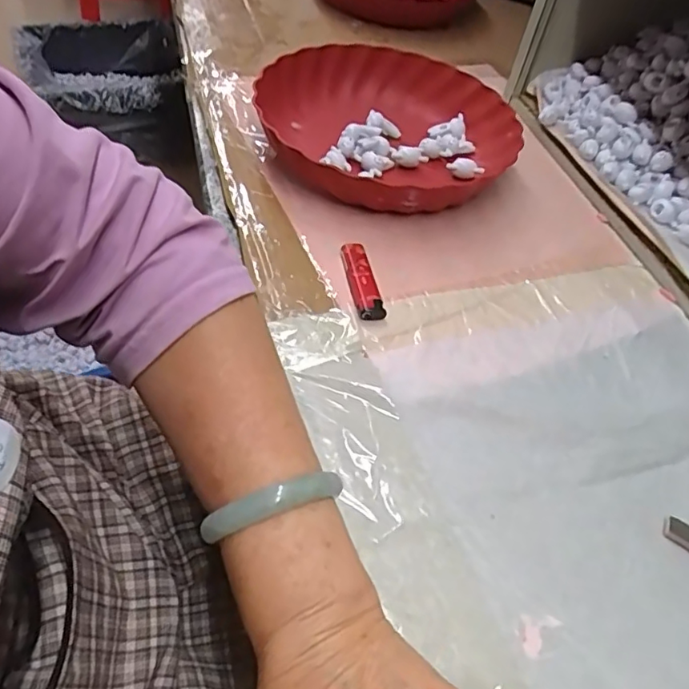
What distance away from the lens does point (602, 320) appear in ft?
1.435

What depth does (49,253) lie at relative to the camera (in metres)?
0.247

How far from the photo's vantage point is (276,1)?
2.810 feet

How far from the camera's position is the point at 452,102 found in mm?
623

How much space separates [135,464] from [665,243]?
0.476 m

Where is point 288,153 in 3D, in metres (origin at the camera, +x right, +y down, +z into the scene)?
(-0.047, -0.161, 0.464)

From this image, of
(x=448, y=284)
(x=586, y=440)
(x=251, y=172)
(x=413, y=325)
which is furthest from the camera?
(x=251, y=172)

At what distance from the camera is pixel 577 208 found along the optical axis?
0.541 meters

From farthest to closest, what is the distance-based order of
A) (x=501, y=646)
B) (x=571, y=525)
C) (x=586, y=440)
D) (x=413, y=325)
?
1. (x=413, y=325)
2. (x=586, y=440)
3. (x=571, y=525)
4. (x=501, y=646)

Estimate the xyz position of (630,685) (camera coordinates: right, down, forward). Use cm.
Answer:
(13.8, 16.5, 26.7)

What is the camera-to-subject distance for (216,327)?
26.2cm

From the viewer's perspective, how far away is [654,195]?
0.528 m

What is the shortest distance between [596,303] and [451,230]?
0.444 feet

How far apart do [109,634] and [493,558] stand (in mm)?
223

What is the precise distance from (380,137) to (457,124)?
10.1 centimetres

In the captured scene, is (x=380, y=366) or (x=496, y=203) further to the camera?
(x=496, y=203)

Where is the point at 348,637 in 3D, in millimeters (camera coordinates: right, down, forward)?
(1, 116, 218)

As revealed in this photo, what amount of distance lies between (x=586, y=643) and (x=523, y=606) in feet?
0.112

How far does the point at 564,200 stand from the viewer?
1.789ft

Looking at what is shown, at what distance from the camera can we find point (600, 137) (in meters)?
0.578

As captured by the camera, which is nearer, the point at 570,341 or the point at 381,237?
the point at 570,341

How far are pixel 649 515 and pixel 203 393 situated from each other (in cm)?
27.0

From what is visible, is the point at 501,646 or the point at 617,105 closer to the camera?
the point at 501,646
